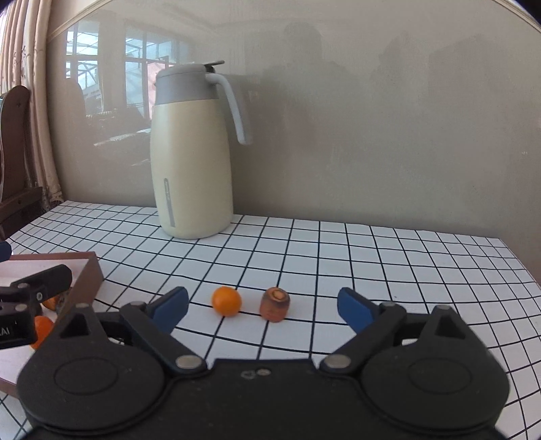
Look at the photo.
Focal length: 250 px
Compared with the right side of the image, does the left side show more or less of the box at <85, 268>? more
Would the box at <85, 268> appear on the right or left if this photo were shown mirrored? right
